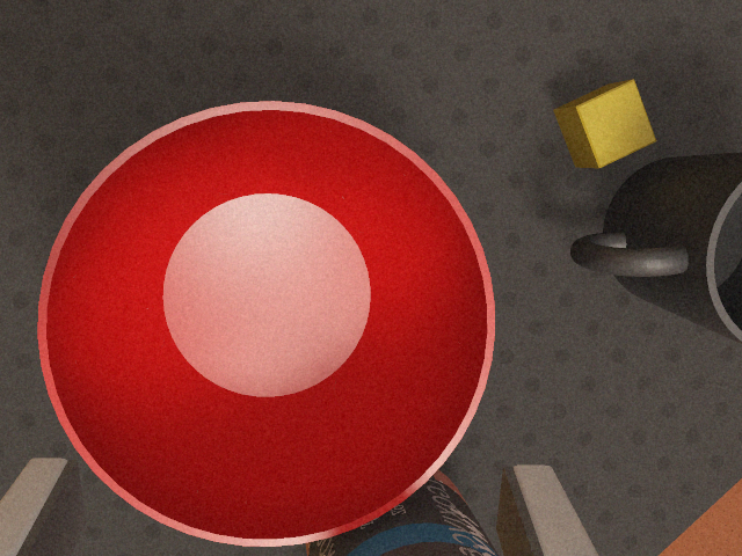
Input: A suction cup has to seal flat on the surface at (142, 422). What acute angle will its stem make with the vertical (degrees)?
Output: 65
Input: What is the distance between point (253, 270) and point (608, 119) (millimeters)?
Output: 154
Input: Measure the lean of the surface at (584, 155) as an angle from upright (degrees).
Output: 0
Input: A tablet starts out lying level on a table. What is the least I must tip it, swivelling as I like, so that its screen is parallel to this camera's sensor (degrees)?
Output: 13
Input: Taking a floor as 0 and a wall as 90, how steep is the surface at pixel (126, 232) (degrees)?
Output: 60
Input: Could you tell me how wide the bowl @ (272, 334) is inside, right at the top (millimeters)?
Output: 147
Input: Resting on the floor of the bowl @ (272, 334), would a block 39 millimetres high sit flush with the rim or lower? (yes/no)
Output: yes
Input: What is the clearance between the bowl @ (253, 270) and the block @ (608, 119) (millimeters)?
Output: 72
